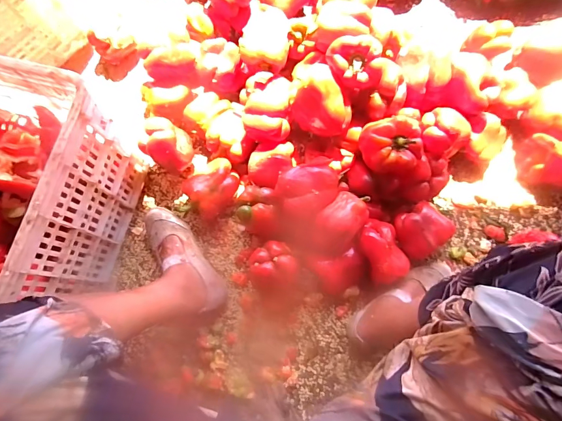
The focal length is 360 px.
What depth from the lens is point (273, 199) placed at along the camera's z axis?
69.9 cm

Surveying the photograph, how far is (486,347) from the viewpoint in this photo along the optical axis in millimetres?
366

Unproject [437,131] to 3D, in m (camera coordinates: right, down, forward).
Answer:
(0.297, -0.151, 0.696)

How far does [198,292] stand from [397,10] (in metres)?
0.873

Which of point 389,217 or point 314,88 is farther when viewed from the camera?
point 389,217

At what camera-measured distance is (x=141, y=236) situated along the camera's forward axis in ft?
2.628

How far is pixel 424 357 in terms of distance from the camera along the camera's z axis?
424 mm

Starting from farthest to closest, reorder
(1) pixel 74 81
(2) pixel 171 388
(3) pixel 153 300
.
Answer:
(2) pixel 171 388 → (3) pixel 153 300 → (1) pixel 74 81

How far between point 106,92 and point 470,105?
33.32 inches

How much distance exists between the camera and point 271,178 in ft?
2.380

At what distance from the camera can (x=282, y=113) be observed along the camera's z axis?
0.719m

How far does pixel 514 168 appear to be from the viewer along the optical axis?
82.2 centimetres

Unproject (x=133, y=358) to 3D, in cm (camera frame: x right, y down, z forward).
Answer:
(-30.0, 30.0, 73.1)

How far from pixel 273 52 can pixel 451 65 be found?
356 mm

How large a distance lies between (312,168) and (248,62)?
29.3 centimetres

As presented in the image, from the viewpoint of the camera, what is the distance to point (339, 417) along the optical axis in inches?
18.07

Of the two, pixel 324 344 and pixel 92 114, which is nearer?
pixel 92 114

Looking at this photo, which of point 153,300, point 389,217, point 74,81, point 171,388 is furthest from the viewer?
point 389,217

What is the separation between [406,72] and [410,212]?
0.921 ft

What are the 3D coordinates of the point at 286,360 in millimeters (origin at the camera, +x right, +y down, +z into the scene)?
(11, 286, 693)

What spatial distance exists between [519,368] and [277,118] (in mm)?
551

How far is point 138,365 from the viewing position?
28.42 inches
